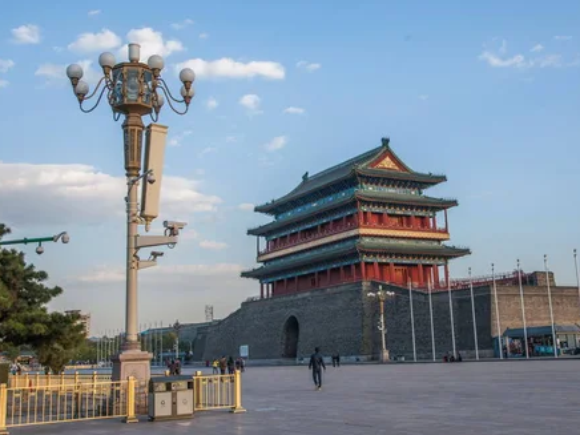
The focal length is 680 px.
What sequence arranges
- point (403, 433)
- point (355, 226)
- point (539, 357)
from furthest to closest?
point (355, 226)
point (539, 357)
point (403, 433)

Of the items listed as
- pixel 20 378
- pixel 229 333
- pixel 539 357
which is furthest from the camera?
pixel 229 333

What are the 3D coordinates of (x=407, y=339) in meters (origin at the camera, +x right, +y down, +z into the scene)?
(8.87, 9.22, 51.05)

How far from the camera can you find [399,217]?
59.7 meters

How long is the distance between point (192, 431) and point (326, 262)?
49.4 m

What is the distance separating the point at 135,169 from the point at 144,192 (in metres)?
0.74

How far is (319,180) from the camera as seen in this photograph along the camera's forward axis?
65.6m

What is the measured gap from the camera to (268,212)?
234ft

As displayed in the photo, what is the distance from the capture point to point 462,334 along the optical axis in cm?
4906

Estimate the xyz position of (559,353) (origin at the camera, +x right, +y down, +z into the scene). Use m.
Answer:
(17.99, 9.07, 44.91)

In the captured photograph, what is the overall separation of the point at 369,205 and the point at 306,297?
33.0ft

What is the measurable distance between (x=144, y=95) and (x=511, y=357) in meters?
36.8

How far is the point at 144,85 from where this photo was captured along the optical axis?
53.5 ft

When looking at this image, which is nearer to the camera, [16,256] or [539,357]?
[16,256]

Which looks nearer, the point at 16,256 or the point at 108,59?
the point at 108,59

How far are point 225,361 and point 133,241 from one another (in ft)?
79.9

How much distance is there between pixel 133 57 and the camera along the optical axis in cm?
1644

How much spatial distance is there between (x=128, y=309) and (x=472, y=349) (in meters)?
37.2

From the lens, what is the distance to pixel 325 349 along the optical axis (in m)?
57.4

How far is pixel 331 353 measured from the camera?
56.7 m

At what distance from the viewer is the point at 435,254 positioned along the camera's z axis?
2297 inches

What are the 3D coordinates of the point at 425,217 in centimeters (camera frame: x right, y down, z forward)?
(1213, 0, 6073)
